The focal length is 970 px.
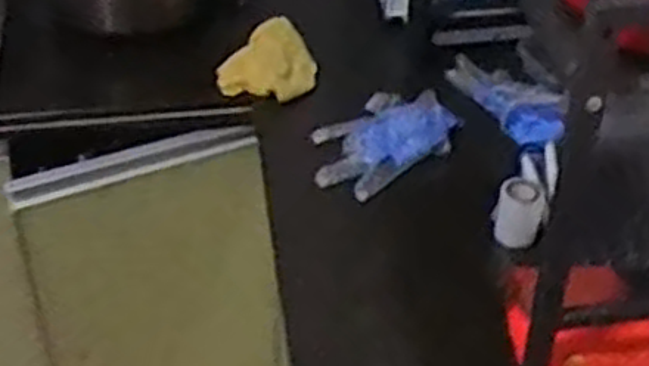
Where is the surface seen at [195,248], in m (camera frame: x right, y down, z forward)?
(-0.190, 0.096, 1.455)

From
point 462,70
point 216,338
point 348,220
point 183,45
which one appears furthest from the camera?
point 216,338

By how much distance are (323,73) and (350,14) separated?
91mm

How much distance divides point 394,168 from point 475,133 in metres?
0.111

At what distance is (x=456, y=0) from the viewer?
126.3 centimetres

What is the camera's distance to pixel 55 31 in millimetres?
1332

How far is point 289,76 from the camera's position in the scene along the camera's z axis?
129.1cm

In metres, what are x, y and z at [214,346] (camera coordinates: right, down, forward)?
(-0.174, 0.259, 1.581)

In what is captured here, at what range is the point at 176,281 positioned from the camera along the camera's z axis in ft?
4.889

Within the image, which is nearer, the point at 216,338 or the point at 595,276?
the point at 595,276

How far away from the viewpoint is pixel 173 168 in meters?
1.331

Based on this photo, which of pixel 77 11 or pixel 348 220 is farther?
pixel 77 11

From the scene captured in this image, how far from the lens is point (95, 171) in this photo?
1.299 meters

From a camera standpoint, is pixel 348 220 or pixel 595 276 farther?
pixel 348 220

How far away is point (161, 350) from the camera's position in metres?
1.572

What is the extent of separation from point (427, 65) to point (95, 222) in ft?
1.661

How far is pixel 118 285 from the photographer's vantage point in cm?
147.3

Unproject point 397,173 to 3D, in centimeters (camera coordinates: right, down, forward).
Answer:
(8.7, -1.2, 115.3)

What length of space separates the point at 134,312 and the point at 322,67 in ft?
1.633

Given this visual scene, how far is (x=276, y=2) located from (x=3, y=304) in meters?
0.609

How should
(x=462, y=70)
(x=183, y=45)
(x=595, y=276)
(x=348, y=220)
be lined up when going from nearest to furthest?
(x=595, y=276) < (x=348, y=220) < (x=462, y=70) < (x=183, y=45)

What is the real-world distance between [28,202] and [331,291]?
1.546 feet

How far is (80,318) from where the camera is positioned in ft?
4.951
